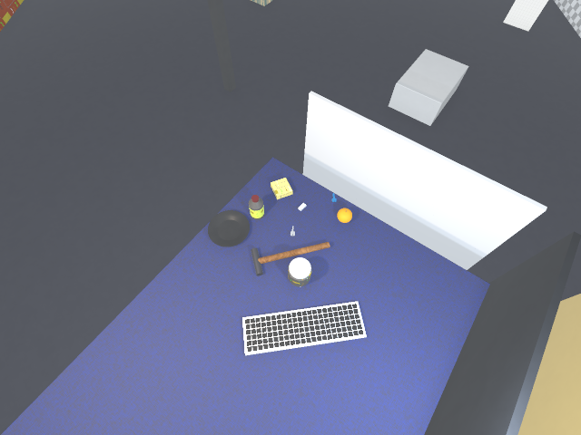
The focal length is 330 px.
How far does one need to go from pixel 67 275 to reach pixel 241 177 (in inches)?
48.00

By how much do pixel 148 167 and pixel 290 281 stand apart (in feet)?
5.259

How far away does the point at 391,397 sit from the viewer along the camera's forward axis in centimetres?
109.9

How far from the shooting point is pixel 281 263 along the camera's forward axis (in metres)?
1.330

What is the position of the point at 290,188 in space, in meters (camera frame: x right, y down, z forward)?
(-0.002, -0.132, 1.477)

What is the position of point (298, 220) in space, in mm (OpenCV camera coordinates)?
(33, 14, 1429)

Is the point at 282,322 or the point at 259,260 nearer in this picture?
the point at 282,322

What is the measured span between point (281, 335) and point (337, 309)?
22.4cm

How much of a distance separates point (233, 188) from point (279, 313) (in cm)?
124.5

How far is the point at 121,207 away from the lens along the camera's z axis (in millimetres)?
2196

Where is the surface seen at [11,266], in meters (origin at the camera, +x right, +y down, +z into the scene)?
(-1.668, 0.296, 1.979)

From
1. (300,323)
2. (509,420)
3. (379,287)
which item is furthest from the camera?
(379,287)

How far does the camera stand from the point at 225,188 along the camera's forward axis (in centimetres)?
228.3

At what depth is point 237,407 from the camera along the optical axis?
1079mm

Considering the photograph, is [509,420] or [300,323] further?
[300,323]

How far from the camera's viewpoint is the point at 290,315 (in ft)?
3.972

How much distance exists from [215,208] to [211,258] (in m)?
0.908

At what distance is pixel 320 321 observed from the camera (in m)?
1.202

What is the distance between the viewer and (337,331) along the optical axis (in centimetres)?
118.6

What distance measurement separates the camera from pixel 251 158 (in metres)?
2.417

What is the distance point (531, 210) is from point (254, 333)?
1.176 m

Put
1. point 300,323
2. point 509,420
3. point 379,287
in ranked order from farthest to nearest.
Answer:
point 379,287
point 300,323
point 509,420
